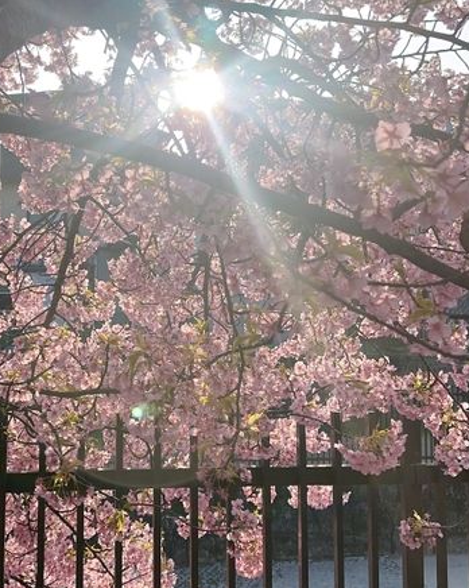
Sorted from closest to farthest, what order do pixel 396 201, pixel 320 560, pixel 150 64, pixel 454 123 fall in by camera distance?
pixel 396 201
pixel 454 123
pixel 150 64
pixel 320 560

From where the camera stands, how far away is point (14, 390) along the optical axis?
430 centimetres

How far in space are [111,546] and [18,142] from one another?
2.39 m

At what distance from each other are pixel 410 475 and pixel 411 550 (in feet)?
1.01

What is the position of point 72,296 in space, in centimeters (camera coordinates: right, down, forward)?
(-93, 1, 492)

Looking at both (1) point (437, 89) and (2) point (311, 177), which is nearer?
(2) point (311, 177)

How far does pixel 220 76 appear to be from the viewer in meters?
3.12

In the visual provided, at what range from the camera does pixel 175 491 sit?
4080mm

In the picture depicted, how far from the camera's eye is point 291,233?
327 cm

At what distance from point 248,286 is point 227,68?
1.44m

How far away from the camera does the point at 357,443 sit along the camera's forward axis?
12.1ft

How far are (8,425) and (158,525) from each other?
4.17 feet

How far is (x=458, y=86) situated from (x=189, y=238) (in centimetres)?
148

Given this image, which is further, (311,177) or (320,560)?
(320,560)

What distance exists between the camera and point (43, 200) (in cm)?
452

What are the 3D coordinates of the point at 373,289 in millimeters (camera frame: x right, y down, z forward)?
(516, -20, 3269)

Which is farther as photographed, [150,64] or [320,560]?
[320,560]

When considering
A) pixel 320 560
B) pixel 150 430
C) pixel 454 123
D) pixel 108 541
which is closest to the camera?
pixel 454 123

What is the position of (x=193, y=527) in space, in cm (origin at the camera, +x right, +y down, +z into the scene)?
(-16, 90, 341)

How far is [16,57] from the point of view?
13.7ft

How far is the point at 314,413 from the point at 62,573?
186cm

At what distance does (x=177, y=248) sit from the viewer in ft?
14.9

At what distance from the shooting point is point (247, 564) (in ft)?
14.3
